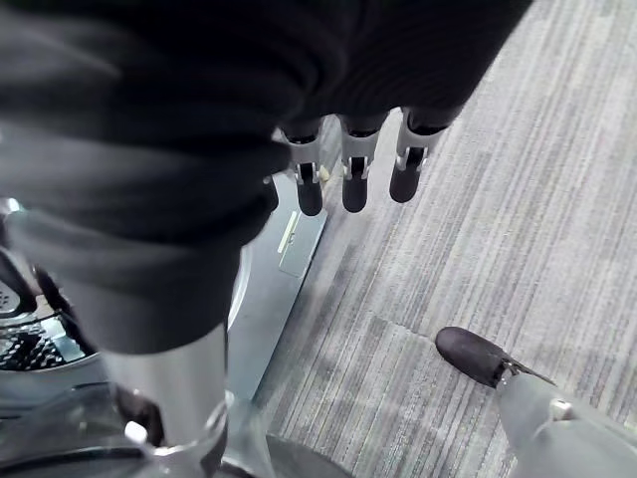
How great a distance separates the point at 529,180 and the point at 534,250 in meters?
0.131

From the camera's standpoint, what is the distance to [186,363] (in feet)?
0.224

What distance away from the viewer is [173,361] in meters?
0.067

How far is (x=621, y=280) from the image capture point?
49.2 cm

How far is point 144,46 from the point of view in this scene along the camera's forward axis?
4.2 cm

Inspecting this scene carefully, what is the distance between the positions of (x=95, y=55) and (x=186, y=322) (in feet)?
0.153

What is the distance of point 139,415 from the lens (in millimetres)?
71

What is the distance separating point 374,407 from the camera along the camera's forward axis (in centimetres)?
56.9

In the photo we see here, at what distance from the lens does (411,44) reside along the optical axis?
0.213ft

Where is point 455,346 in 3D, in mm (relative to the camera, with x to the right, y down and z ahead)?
(254, 154, 527)

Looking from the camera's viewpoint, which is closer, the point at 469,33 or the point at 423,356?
the point at 469,33

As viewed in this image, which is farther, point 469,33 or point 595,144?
point 595,144

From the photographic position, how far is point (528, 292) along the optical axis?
1.744 feet

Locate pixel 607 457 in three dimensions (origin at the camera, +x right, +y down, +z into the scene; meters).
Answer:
(0.222, 0.149, 0.224)

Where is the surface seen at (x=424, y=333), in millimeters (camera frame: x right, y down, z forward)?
(219, 143, 571)

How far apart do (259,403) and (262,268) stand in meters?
0.292

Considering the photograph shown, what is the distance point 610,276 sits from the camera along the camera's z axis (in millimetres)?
498

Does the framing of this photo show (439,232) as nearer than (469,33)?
No

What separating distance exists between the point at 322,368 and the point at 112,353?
593mm

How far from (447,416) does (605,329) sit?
27.9 cm

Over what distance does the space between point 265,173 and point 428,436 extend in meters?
0.613
